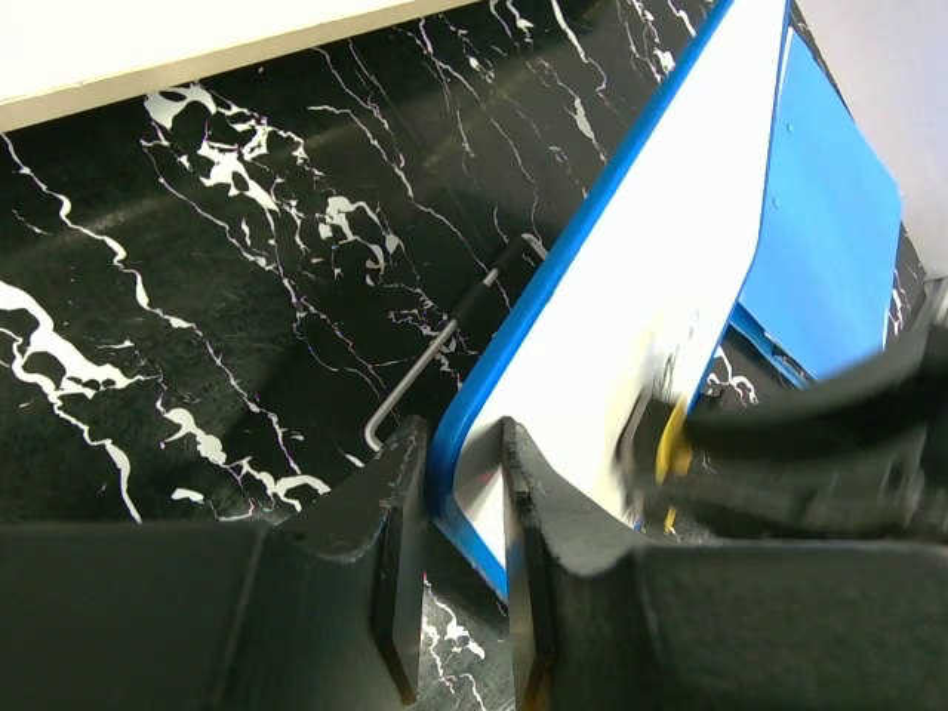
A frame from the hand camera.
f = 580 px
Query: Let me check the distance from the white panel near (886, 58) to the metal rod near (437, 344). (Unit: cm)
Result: 62.8
